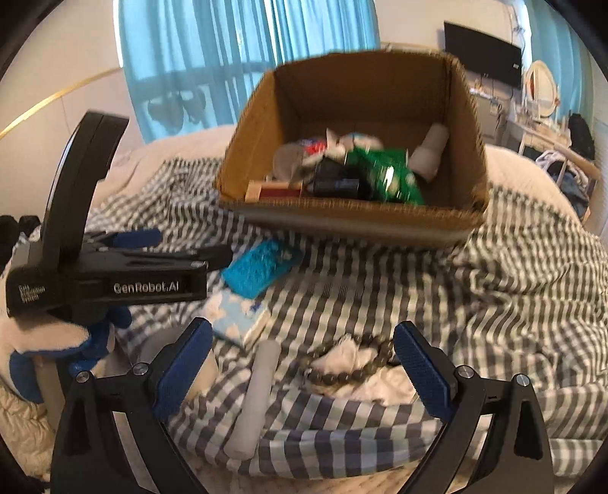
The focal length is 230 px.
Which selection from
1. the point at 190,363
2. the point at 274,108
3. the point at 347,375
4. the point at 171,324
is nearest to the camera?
the point at 190,363

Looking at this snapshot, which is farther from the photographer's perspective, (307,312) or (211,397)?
(307,312)

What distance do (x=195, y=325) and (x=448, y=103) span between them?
0.371 m

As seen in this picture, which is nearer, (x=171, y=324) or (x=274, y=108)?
(x=171, y=324)

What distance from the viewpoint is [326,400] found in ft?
0.517

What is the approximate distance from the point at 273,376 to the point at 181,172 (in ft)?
1.461

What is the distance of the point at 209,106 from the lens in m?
1.087

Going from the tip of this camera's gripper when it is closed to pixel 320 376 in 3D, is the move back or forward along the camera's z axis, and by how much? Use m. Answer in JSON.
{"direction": "forward", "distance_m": 0.044}

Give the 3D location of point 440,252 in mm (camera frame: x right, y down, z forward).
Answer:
(162, -4, 245)

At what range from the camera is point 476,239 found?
9.86 inches

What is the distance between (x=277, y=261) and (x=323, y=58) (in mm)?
285

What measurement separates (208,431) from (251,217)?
0.233m

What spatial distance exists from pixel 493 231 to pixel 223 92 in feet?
5.121

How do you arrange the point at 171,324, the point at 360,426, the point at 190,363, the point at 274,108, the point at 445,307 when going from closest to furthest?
the point at 190,363, the point at 360,426, the point at 445,307, the point at 171,324, the point at 274,108

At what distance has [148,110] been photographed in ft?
2.540

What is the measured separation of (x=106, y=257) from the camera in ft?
0.282

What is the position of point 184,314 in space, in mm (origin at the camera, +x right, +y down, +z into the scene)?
(-154, 75, 266)

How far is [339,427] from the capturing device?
0.135m

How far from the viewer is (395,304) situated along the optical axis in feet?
0.780

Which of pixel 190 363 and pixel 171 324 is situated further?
pixel 171 324

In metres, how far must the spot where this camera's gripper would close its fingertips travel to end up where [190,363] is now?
0.068

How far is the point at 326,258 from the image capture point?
297 millimetres

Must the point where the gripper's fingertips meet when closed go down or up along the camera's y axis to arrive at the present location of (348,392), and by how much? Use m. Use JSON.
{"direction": "down", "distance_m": 0.073}

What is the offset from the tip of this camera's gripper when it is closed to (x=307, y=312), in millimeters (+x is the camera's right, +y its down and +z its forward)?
(2, 25, 118)

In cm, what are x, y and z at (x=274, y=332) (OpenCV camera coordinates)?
(-3.1, 8.0, 23.6)

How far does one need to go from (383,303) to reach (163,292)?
0.699 ft

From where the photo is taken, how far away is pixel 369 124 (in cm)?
33.2
